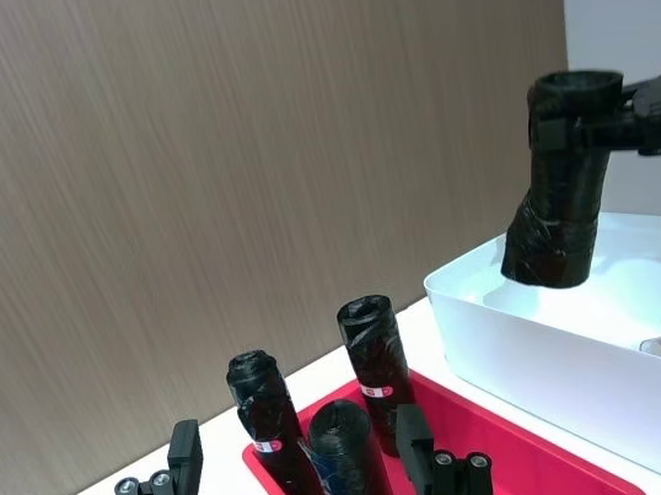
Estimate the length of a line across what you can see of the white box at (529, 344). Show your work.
Actual span ≈ 20.6 cm
Endpoints: (444, 344), (638, 344)
Span in pixels = 638 − 444 = 194 px
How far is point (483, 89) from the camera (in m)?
0.71
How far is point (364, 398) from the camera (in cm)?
42.3
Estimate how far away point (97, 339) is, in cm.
52.2
